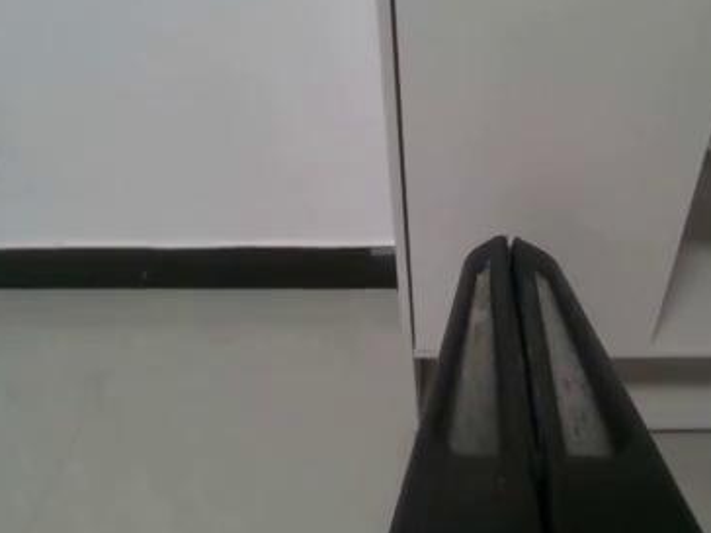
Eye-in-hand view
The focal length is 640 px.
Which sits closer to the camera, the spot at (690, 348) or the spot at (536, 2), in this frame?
The spot at (536, 2) is closer to the camera.
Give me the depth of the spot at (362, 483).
66.3cm from the camera.
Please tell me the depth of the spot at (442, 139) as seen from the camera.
Approximately 45.8cm.
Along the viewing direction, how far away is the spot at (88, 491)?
That's 70.1cm.
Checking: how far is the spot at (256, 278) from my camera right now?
The depth is 87.4cm.
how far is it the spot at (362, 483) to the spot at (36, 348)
It's about 46.1cm.
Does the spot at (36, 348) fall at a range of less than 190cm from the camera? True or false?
true
